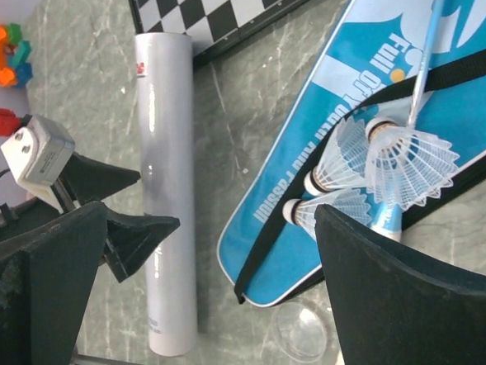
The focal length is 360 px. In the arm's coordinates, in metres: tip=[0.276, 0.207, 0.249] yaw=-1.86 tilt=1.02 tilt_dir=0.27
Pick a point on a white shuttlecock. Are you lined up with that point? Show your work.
White shuttlecock: pixel (338, 171)
Going straight down, the gripper lands at: (361, 177)
Offset right in the image ≈ -0.019 m
Offset up in the image ≈ 0.005 m
Image right, in the arm's axes = (cos(yaw), sin(yaw)) = (cos(-1.86), sin(-1.86)) = (-0.285, -0.958)
Image up, in the arm's axes = (-sin(yaw), cos(yaw)) = (0.958, -0.285)
Move = offset right × image right + offset up × image up = -0.019 × (-0.285, -0.958) + 0.005 × (0.958, -0.285) = (0.010, 0.017) m
Target = tip + move = (0.276, 0.207) + (0.010, 0.017) = (0.286, 0.224) m
Distance to move = √(0.010² + 0.017²) = 0.01972 m
Lined up (within 0.02 m)? 0.01972 < 0.02, so yes
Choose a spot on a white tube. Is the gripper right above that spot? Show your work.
White tube: pixel (163, 49)
Going straight down, the gripper lands at: (361, 177)
Offset right in the image ≈ -0.203 m
Offset up in the image ≈ 0.129 m
Image right, in the arm's axes = (cos(yaw), sin(yaw)) = (cos(-1.86), sin(-1.86)) = (-0.285, -0.958)
Image up, in the arm's axes = (-sin(yaw), cos(yaw)) = (0.958, -0.285)
Move = offset right × image right + offset up × image up = -0.203 × (-0.285, -0.958) + 0.129 × (0.958, -0.285) = (0.181, 0.158) m
Target = tip + move = (0.276, 0.207) + (0.181, 0.158) = (0.457, 0.365) m
Distance to move = √(0.181² + 0.158²) = 0.240 m
Lined up (within 0.02 m)? 0.240 ≥ 0.02, so no
